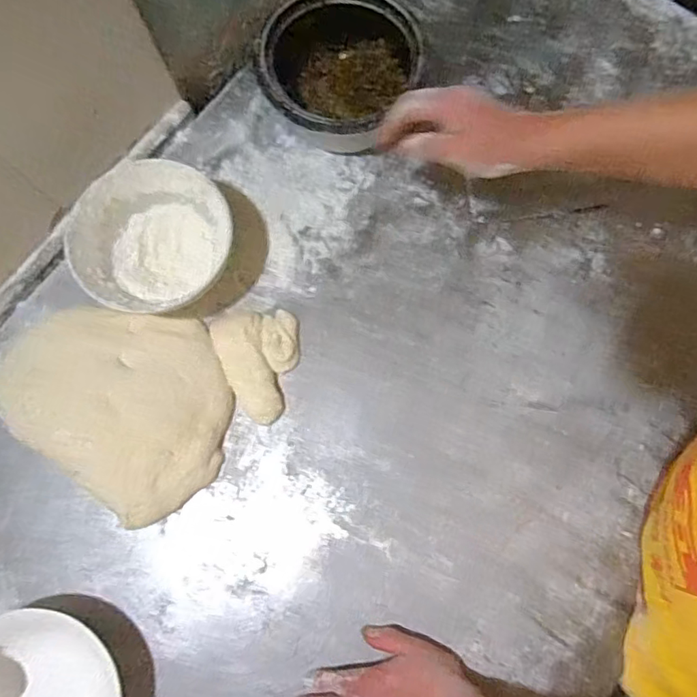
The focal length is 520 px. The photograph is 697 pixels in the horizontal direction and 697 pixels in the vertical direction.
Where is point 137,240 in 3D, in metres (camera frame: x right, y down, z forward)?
(-0.238, -0.121, 0.608)

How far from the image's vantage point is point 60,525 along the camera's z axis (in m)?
0.564

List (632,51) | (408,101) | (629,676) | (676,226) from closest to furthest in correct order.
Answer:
(408,101)
(629,676)
(676,226)
(632,51)

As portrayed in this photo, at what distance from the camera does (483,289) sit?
610mm

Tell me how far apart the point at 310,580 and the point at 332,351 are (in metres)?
0.248

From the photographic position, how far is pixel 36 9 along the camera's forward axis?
0.506 meters

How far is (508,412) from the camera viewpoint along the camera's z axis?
57.6 cm

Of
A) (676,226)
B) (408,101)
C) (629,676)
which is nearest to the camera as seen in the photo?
(408,101)

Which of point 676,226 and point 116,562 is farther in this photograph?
point 676,226

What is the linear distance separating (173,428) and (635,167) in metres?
0.499

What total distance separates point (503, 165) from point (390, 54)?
0.290 m

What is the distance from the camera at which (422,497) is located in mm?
555

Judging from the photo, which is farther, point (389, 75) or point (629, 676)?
point (389, 75)

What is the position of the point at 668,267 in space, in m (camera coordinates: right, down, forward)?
(0.386, -0.097, 0.608)

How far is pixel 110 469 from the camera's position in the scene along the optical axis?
0.537m

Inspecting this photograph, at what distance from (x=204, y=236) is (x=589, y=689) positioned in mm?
634

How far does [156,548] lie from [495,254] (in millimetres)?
504

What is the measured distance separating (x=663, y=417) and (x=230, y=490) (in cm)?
48.8

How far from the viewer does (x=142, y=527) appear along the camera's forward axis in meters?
0.555

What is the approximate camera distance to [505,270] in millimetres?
614

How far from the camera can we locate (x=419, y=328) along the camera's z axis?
60.4cm

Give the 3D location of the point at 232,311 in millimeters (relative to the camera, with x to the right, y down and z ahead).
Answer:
(-133, -42, 612)
